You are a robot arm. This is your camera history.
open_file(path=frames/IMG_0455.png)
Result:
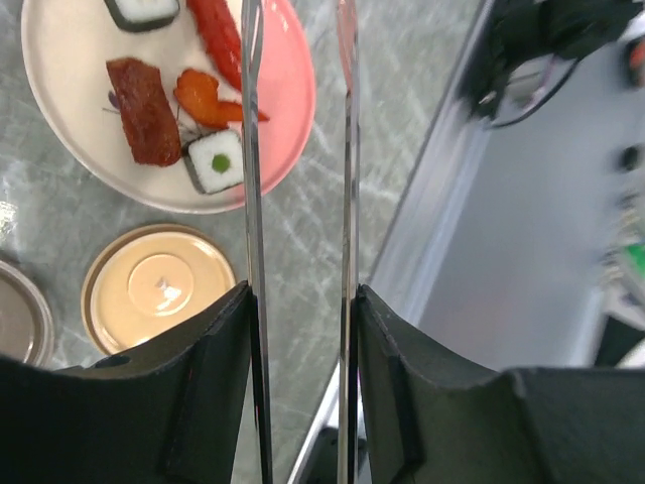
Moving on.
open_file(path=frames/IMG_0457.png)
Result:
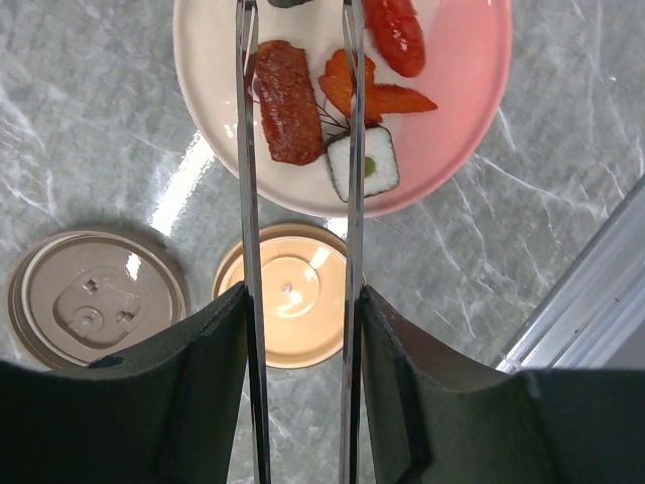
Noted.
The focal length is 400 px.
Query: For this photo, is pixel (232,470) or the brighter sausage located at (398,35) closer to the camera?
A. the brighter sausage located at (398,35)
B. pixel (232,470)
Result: A
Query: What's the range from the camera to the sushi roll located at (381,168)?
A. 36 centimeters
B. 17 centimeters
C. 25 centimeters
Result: C
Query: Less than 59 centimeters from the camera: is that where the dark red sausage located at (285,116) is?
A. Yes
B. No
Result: A
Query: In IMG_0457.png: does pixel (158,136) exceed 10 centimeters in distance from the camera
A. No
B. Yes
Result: B
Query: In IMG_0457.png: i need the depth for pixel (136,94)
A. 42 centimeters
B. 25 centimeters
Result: B
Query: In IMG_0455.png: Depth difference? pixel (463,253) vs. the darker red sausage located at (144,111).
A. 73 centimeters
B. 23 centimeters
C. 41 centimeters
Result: B
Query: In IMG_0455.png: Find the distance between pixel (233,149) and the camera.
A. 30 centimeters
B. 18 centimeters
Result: A
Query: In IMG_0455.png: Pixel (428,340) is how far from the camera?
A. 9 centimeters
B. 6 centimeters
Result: A
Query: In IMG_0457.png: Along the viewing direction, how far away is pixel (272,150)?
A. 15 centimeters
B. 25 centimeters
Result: B
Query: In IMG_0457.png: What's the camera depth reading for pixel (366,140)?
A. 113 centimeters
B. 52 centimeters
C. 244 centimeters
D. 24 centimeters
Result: D
